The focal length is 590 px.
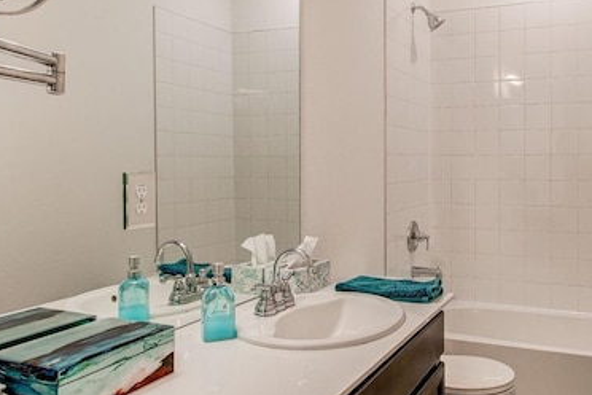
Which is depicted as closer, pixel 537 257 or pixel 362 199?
pixel 362 199

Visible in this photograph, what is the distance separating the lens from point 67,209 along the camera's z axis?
135 cm

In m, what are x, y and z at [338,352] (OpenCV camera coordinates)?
(0.10, 0.38, 1.43)

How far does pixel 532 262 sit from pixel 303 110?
6.62 ft

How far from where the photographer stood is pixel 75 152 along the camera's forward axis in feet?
4.50

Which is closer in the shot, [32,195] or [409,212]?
[32,195]

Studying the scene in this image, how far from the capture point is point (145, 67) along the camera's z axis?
5.14ft

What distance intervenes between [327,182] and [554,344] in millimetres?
1872

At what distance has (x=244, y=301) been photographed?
1.92 meters

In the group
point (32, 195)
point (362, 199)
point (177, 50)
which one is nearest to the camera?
point (32, 195)

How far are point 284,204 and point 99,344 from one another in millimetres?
1054

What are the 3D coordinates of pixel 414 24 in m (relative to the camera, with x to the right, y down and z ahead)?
(0.69, -1.00, 3.39)

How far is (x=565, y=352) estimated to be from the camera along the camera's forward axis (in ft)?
9.04

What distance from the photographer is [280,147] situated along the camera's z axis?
2.08 meters

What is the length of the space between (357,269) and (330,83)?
0.83 meters

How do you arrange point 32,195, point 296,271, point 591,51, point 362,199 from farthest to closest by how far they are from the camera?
point 591,51
point 362,199
point 296,271
point 32,195

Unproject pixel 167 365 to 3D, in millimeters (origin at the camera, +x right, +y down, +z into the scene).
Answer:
(-266, 351, 1255)

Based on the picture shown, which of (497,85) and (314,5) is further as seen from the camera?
(497,85)

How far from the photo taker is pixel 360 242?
2672 mm

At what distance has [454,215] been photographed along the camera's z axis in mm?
3673

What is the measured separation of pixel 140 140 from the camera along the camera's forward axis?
155 centimetres

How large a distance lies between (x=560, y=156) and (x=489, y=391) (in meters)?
1.73

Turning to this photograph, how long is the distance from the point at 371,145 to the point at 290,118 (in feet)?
2.52
